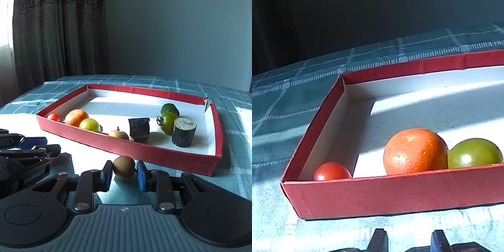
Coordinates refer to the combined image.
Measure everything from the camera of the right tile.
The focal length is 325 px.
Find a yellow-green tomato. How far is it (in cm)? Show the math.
Pixel: (474, 154)
Edges: (448, 155), (499, 150)
Size in the image = √((499 − 448)² + (155 − 150)²) = 51 px
Physical size ≈ 3.2 cm
Depth = focal length × physical size ÷ size in the image = 325 × 3.2 ÷ 51 = 20.4 cm
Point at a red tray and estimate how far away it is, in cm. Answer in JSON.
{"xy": [498, 182], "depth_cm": 17.9}
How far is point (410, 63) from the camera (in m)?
0.336
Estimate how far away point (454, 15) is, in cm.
105.4
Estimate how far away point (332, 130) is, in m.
0.292
